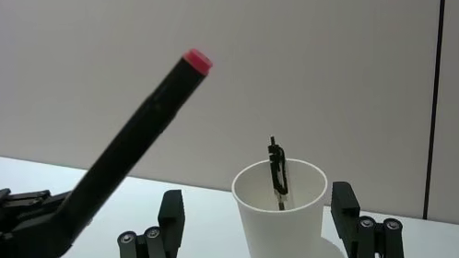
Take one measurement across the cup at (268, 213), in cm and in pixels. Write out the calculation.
Physical span ≈ 7.1 cm
Endpoints: (239, 212), (321, 217)
Apparent span = √((321 - 239)² + (217 - 212)²) = 82 px
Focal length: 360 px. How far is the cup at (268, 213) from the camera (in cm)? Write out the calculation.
Depth = focal length × physical span / apparent span = 360 × 7.1 / 82 = 31.2 cm
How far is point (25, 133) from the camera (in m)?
0.654
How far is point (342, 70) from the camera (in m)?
0.404
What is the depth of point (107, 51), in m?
0.514
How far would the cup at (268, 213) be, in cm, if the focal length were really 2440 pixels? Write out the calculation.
Depth = focal length × physical span / apparent span = 2440 × 7.1 / 82 = 211.3 cm
